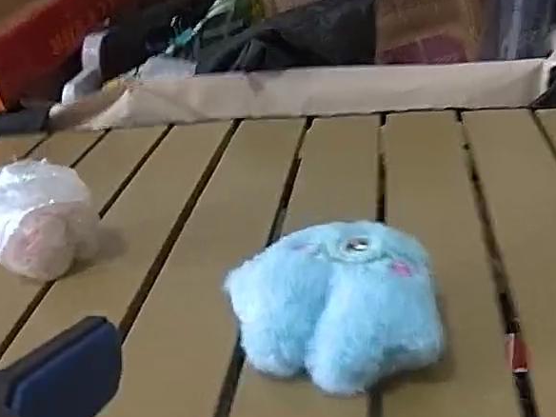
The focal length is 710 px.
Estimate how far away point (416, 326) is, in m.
0.270
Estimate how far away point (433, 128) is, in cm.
54.4
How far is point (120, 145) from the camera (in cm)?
56.2
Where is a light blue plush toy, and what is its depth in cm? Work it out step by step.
Position in the image: (339, 302)
Edge pixels: (241, 338), (432, 281)
Apparent size = √((432 − 241)² + (338 − 281)²) = 199 px
Actual size ≈ 8.2 cm
Distance from the camera = focal length × actual size ÷ apparent size = 710 × 8.2 ÷ 199 = 29.3 cm
